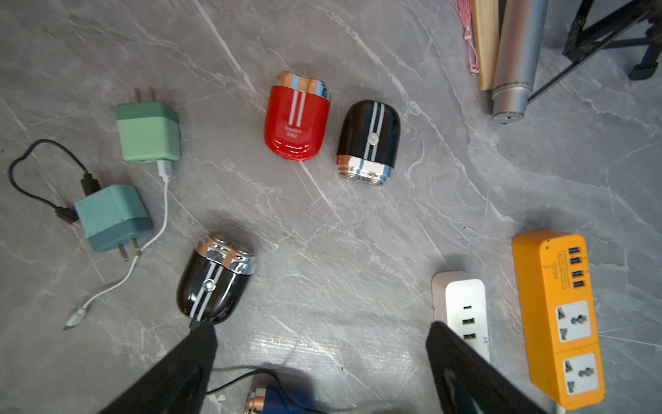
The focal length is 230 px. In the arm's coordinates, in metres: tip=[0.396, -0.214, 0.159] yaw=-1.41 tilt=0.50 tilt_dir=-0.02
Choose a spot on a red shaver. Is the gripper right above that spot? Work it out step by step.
Red shaver: pixel (300, 99)
Going straight down, the gripper lands at: (310, 259)
Error right in the image: about -0.010 m
Error up in the image: about 0.137 m
Image right, in the arm's axes = (cos(yaw), sin(yaw)) = (cos(-1.41), sin(-1.41)) = (0.160, -0.987)
Image up, in the arm's axes = (-sin(yaw), cos(yaw)) = (0.987, 0.160)
Move = error right * image right + error up * image up = -0.010 * (0.160, -0.987) + 0.137 * (0.987, 0.160) = (0.134, 0.032) m
Goal = tip + move = (0.396, -0.214) + (0.134, 0.032) = (0.530, -0.182) m
Length of the move = sqrt(0.134^2 + 0.032^2) = 0.138 m
Lined up (within 0.02 m)? 0.138 >= 0.02, so no
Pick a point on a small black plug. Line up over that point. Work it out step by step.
Small black plug: pixel (90, 183)
Going straight down, the gripper lands at: (310, 259)
Error right in the image: about -0.198 m
Error up in the image: about 0.070 m
Image right, in the arm's axes = (cos(yaw), sin(yaw)) = (cos(-1.41), sin(-1.41)) = (0.160, -0.987)
Image up, in the arm's axes = (-sin(yaw), cos(yaw)) = (0.987, 0.160)
Move = error right * image right + error up * image up = -0.198 * (0.160, -0.987) + 0.070 * (0.987, 0.160) = (0.037, 0.207) m
Goal = tip + move = (0.396, -0.214) + (0.037, 0.207) = (0.433, -0.007) m
Length of the move = sqrt(0.037^2 + 0.207^2) = 0.210 m
Lined up before the move (within 0.02 m)? 0.210 >= 0.02, so no
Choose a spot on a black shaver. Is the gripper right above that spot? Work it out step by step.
Black shaver: pixel (221, 262)
Going straight down, the gripper lands at: (310, 259)
Error right in the image: about -0.077 m
Error up in the image: about 0.005 m
Image right, in the arm's axes = (cos(yaw), sin(yaw)) = (cos(-1.41), sin(-1.41)) = (0.160, -0.987)
Image up, in the arm's axes = (-sin(yaw), cos(yaw)) = (0.987, 0.160)
Move = error right * image right + error up * image up = -0.077 * (0.160, -0.987) + 0.005 * (0.987, 0.160) = (-0.007, 0.077) m
Goal = tip + move = (0.396, -0.214) + (-0.007, 0.077) = (0.389, -0.137) m
Length of the move = sqrt((-0.007)^2 + 0.077^2) = 0.077 m
Lined up (within 0.02 m)? 0.077 >= 0.02, so no
